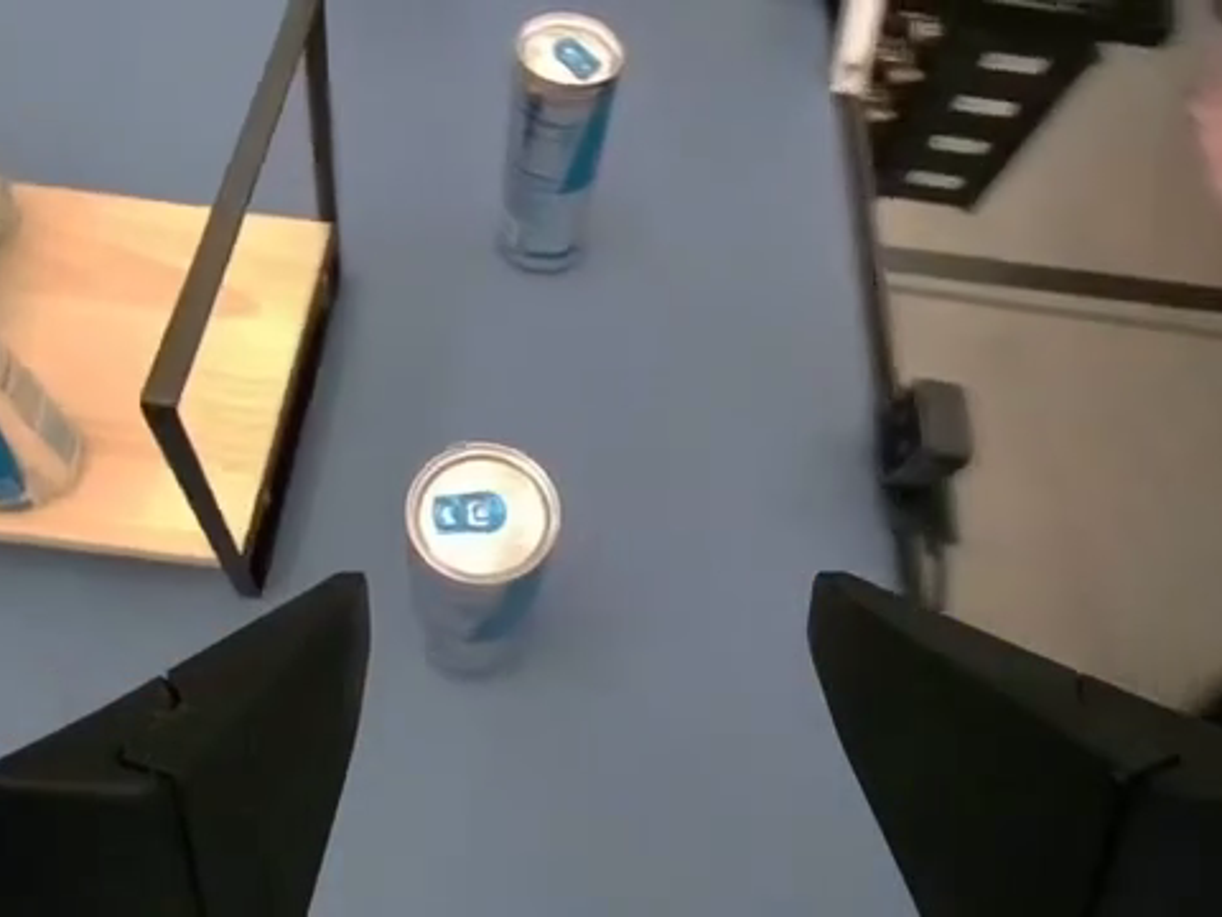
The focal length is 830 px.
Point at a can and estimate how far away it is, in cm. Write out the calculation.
Pixel: (477, 546)
Edges: (408, 559), (548, 559)
Apparent span = 548 − 408 = 140 px
Physical span ≈ 5.4 cm
Depth = focal length × physical span ÷ apparent span = 830 × 5.4 ÷ 140 = 32.0 cm
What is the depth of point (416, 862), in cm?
38.5
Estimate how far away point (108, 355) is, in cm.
42.0
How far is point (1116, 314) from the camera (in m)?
1.765
